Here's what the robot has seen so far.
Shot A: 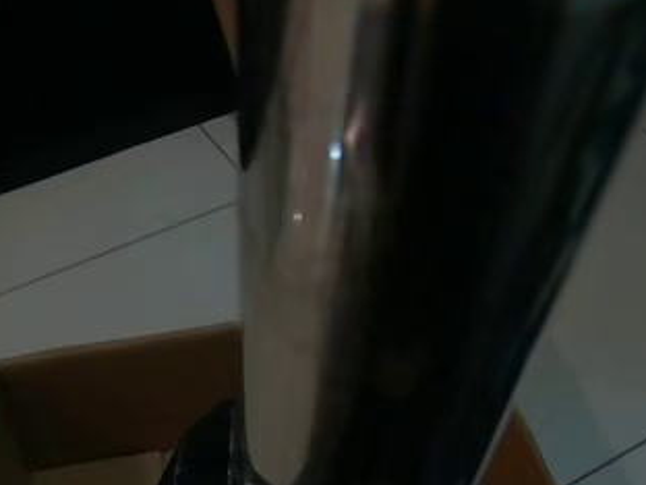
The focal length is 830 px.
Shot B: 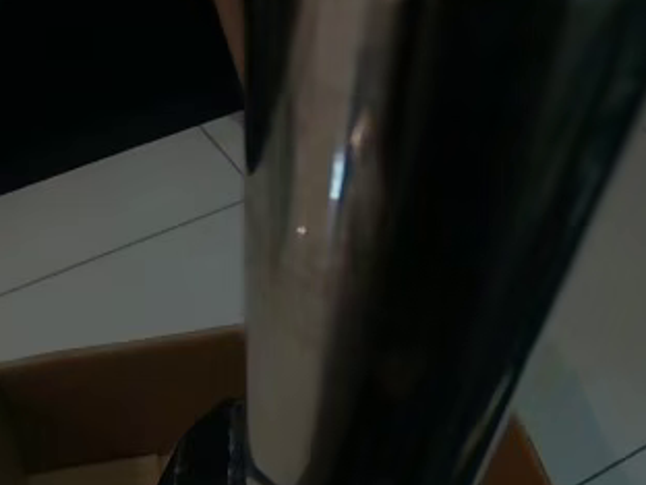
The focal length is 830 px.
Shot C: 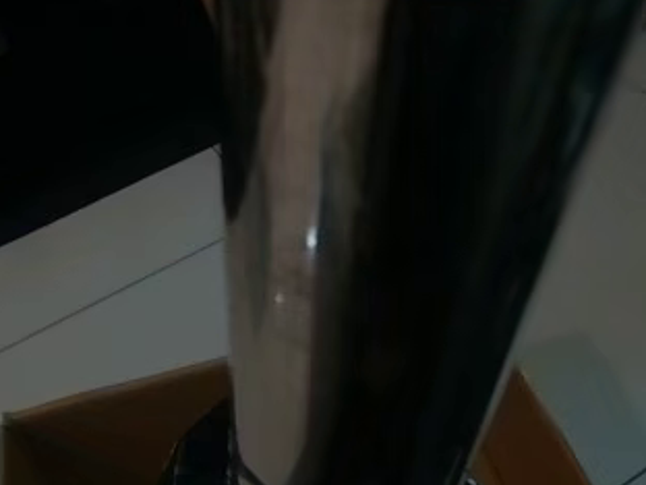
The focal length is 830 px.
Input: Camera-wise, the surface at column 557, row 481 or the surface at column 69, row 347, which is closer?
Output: The surface at column 557, row 481
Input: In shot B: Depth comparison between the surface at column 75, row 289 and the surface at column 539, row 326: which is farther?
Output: The surface at column 75, row 289
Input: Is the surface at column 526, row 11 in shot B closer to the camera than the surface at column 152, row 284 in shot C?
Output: Yes
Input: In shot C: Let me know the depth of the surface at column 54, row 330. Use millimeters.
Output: 906 mm
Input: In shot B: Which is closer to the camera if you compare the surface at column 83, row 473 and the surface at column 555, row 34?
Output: The surface at column 555, row 34
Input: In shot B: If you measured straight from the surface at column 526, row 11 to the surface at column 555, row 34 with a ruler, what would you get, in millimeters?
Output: 2 mm
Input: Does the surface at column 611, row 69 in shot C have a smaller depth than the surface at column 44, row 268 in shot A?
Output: Yes
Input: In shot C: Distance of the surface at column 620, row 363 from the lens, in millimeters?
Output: 822 mm
